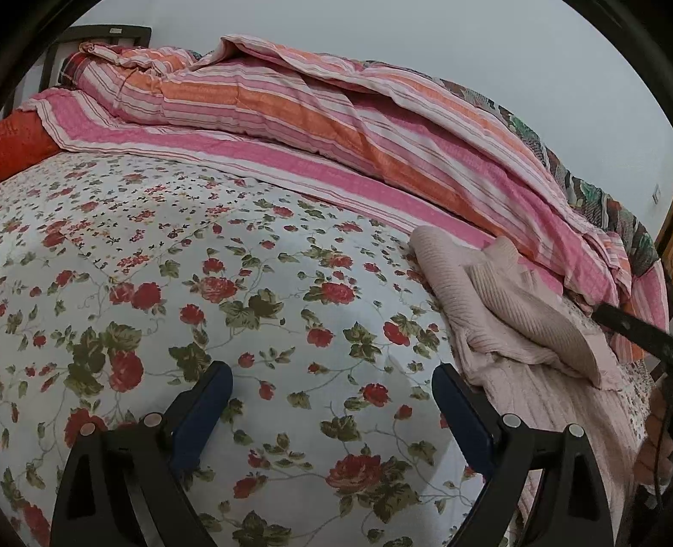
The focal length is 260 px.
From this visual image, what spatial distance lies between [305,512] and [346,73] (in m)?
0.447

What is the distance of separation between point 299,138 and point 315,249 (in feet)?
0.769

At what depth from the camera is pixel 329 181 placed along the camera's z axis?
32.6cm

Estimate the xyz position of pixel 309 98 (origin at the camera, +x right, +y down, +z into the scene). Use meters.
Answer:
(-0.036, -0.249, 0.310)

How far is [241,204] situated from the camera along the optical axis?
0.223 m

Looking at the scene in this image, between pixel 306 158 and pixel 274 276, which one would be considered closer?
pixel 274 276

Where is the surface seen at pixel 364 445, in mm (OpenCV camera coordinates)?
(12, 71, 92)

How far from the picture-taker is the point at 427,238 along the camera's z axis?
23.6 centimetres

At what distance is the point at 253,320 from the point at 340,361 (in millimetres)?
49

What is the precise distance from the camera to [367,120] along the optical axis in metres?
0.322

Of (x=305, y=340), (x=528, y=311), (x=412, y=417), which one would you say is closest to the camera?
(x=412, y=417)

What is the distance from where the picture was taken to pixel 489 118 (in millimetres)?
350

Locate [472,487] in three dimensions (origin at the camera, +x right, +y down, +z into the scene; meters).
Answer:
(0.066, 0.100, 0.081)

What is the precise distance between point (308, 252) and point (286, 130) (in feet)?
0.810

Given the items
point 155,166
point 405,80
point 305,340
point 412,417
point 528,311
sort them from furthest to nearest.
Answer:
point 405,80 → point 155,166 → point 528,311 → point 305,340 → point 412,417

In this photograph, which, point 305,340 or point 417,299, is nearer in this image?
point 305,340

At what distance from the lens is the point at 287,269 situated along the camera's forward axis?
0.562 ft

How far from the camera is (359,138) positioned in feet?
1.086

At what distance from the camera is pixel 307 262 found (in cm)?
18.5

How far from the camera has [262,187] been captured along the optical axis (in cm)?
27.3

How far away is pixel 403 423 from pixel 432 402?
0.025m

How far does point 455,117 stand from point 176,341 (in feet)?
1.361

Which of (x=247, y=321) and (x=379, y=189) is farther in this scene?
(x=379, y=189)
